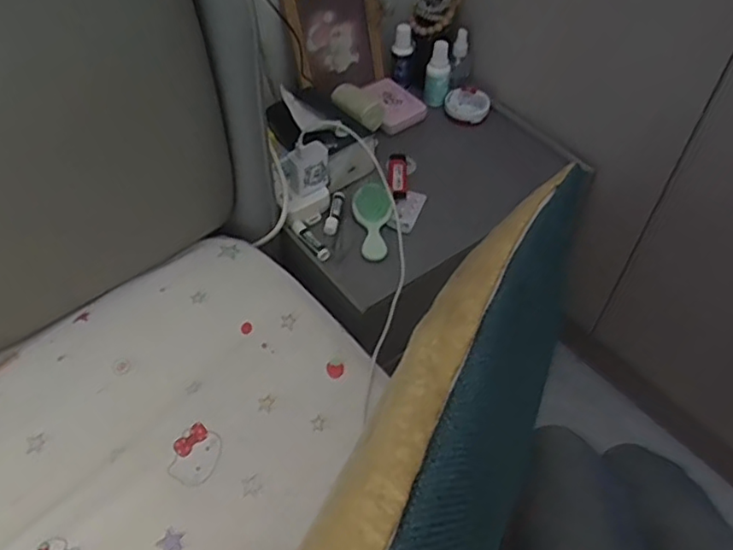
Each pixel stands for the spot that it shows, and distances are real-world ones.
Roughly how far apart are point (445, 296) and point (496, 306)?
4.7 cm

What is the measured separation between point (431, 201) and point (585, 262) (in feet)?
0.940

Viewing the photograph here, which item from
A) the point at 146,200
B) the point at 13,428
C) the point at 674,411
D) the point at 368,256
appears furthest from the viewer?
the point at 674,411

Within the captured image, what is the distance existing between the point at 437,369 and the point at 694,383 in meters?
0.785

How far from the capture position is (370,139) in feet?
2.893

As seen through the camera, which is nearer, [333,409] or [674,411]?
[333,409]

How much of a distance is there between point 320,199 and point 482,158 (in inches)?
11.14

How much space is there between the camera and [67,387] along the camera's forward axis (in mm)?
638

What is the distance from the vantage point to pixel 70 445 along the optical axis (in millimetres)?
607

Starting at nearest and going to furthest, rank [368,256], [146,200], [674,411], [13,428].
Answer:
[13,428] < [146,200] < [368,256] < [674,411]

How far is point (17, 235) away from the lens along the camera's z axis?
65.0cm

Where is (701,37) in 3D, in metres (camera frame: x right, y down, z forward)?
(0.316, -0.224, 0.600)

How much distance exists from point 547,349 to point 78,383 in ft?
1.500

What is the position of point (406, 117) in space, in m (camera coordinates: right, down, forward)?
(0.060, -0.239, 0.964)

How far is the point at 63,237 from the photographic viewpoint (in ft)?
2.218

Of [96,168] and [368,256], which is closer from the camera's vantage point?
[96,168]

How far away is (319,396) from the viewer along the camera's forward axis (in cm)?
64.2

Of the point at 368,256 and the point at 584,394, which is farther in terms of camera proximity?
the point at 584,394

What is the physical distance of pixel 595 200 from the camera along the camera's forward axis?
996mm

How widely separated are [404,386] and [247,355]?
35.3 centimetres

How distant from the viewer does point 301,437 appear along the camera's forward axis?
2.036ft

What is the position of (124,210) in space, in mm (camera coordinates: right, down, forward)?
(-265, -70, 696)

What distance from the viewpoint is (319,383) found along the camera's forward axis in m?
0.652
